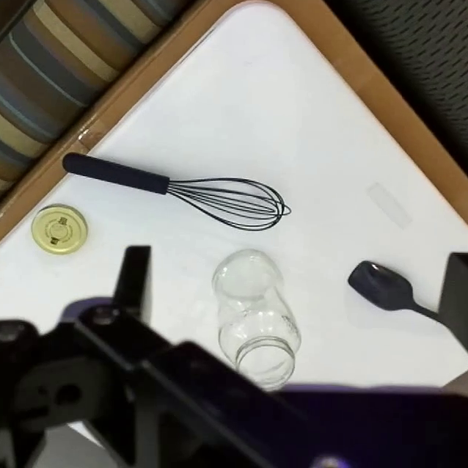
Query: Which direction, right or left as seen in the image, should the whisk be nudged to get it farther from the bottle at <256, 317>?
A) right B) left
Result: B
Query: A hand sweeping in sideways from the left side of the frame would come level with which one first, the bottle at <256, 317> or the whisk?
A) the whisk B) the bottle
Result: A
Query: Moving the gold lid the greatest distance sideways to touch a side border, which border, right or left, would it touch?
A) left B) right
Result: B
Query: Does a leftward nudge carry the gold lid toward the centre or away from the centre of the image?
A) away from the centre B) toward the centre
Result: A
